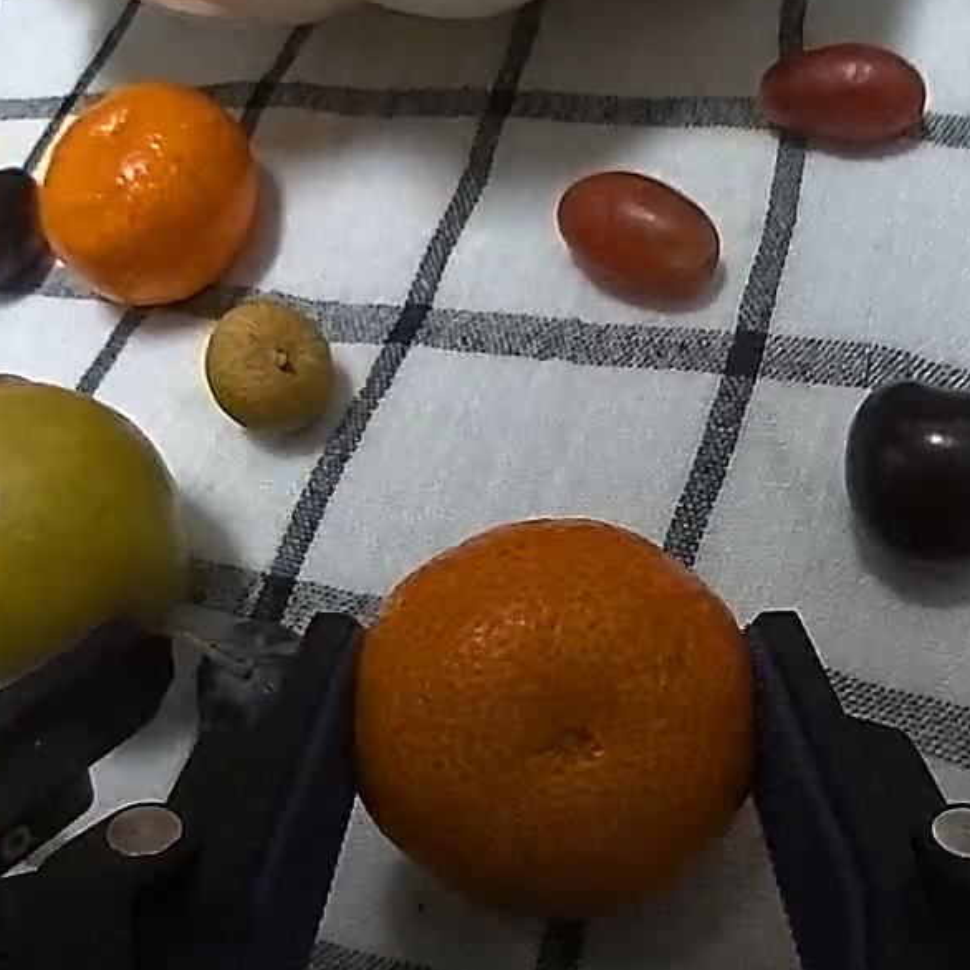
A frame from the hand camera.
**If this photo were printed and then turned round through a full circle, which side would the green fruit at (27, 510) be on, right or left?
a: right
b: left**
b

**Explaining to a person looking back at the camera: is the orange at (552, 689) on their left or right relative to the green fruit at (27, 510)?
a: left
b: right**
a

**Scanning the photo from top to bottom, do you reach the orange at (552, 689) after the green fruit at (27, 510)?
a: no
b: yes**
b

